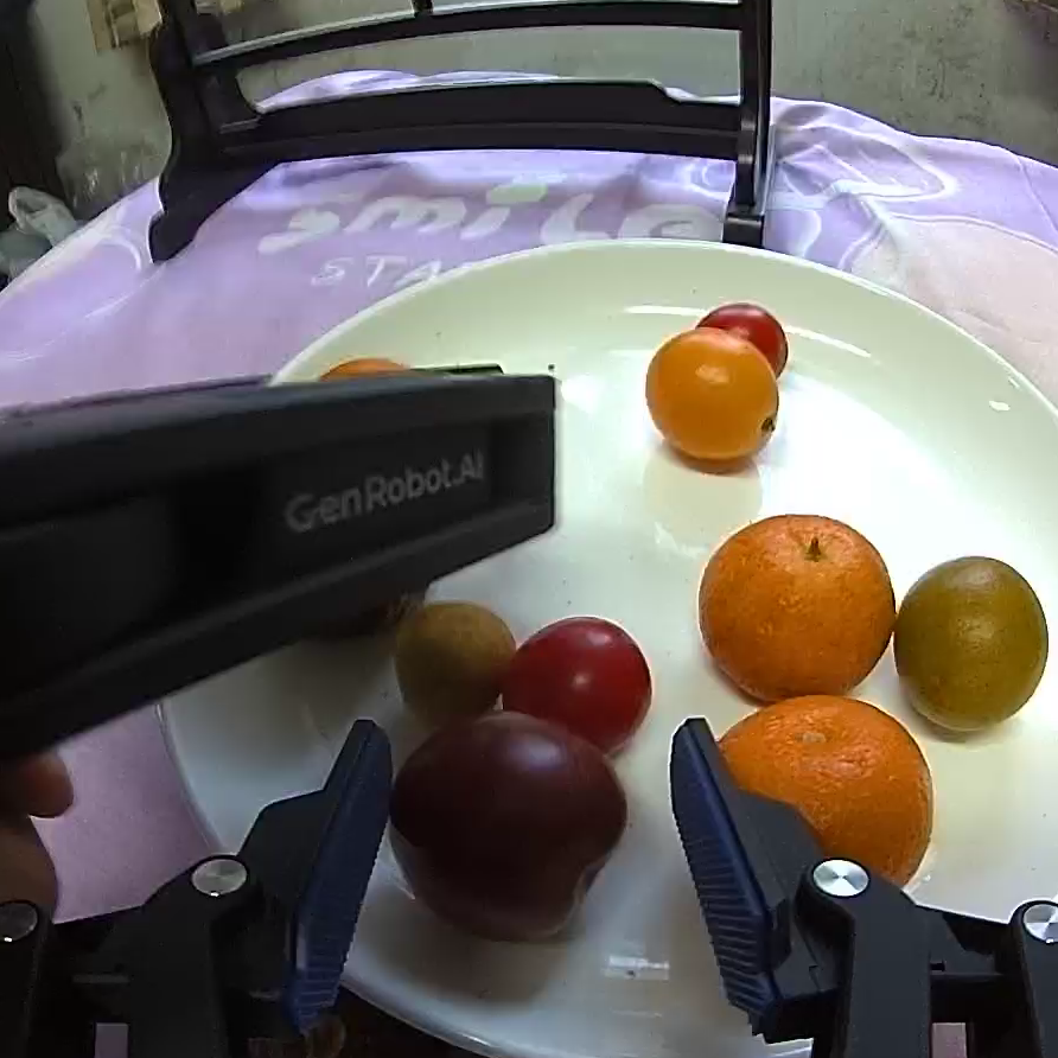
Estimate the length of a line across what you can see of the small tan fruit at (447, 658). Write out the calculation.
Physical span ≈ 2.6 cm
Edges: (397, 675), (513, 637)
Span in the image = √((513 − 397)² + (675 − 637)²) = 122 px
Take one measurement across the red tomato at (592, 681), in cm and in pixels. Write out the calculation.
Physical span ≈ 2.9 cm
Edges: (519, 648), (649, 707)
Span in the image = √((649 − 519)² + (707 − 648)²) = 143 px
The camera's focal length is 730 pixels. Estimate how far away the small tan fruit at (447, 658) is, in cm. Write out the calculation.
Distance = focal length × physical span ÷ span in the image = 730 × 2.6 ÷ 122 = 15.6 cm
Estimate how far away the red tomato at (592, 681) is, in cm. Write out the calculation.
Distance = focal length × physical span ÷ span in the image = 730 × 2.9 ÷ 143 = 14.8 cm
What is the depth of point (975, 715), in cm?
13.3
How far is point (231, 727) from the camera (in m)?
0.152
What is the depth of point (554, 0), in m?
0.279
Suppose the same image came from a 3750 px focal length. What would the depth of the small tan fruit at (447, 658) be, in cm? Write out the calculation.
Distance = focal length × physical span ÷ span in the image = 3750 × 2.6 ÷ 122 = 79.9 cm
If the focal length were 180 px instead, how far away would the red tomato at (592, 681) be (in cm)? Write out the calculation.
Distance = focal length × physical span ÷ span in the image = 180 × 2.9 ÷ 143 = 3.7 cm
